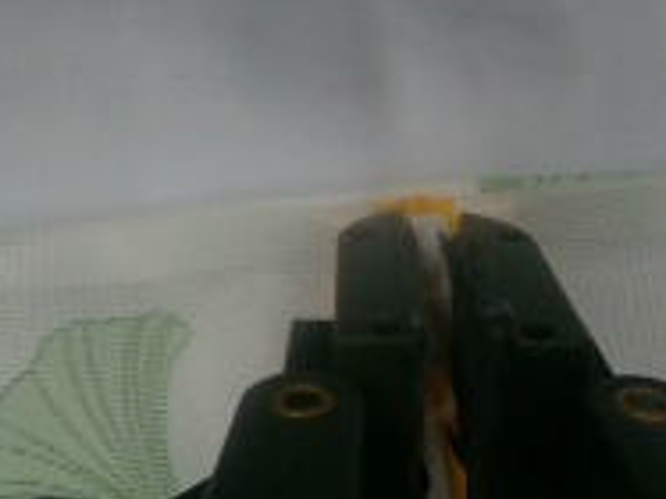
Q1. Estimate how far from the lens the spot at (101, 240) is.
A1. 4.9 in from the camera.

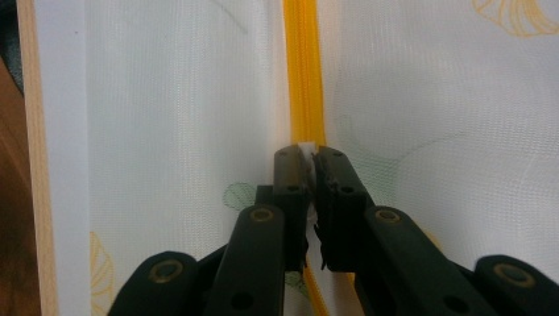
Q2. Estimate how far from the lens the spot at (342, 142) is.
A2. 4.4 in from the camera.

